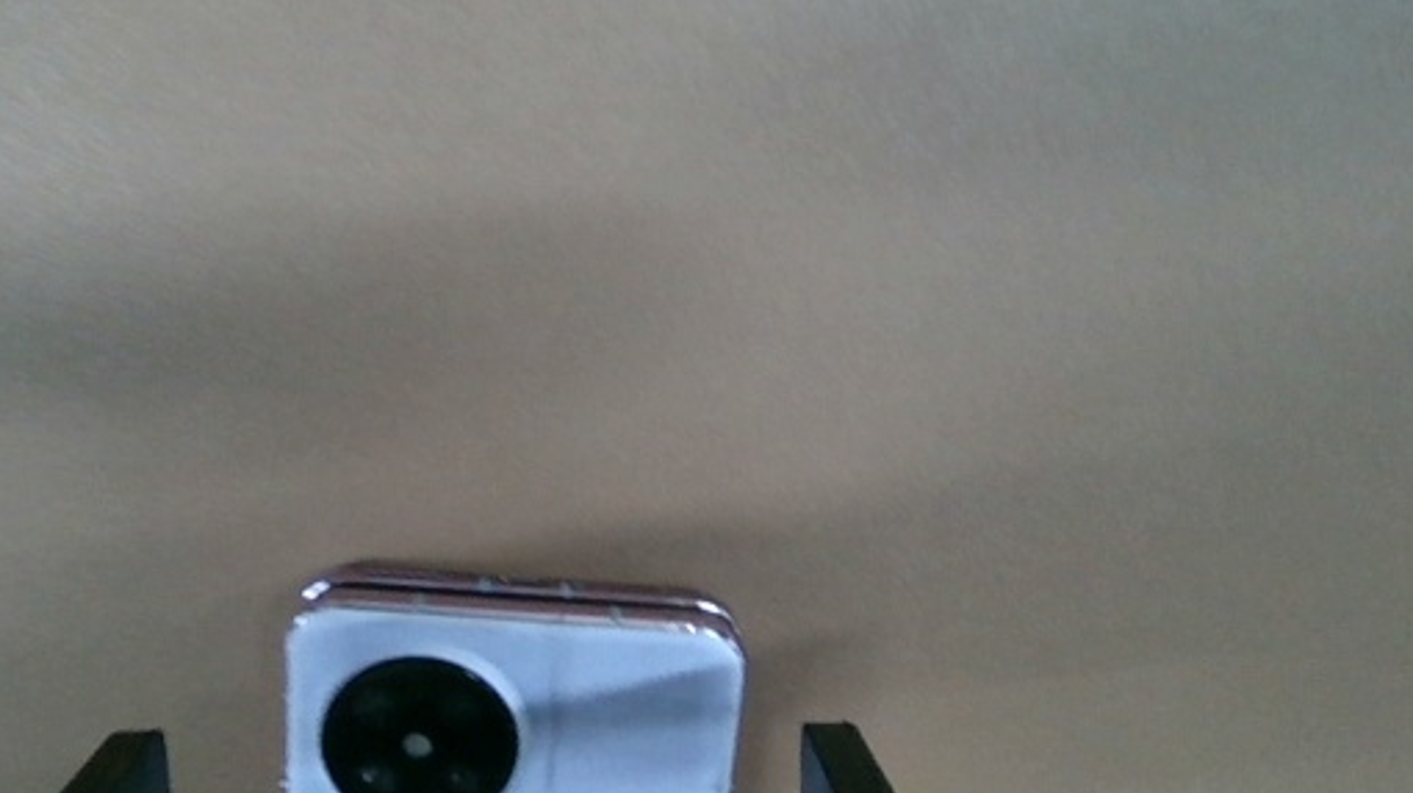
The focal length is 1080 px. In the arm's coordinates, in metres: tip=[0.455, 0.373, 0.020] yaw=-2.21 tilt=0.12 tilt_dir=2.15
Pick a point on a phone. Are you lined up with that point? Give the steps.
Phone: at (511, 750)
Where the gripper would land: (487, 742)
Error right in the picture ≈ 0.003 m
Error up in the picture ≈ -0.001 m
Picture right, in the arm's axes = (cos(yaw), sin(yaw)) = (cos(-2.21), sin(-2.21)) = (-0.597, -0.803)
Picture up, in the arm's axes = (-sin(yaw), cos(yaw)) = (0.803, -0.597)
Move = error right × picture right + error up × picture up = 0.003 × (-0.597, -0.803) + (-0.001) × (0.803, -0.597) = (-0.003, -0.002) m
Target = tip + move = (0.455, 0.373) + (-0.003, -0.002) = (0.452, 0.371) m
Length of the move = √((-0.003)² + (-0.002)²) = 0.004 m
Lined up (within 0.02 m)? 0.004 < 0.02, so yes
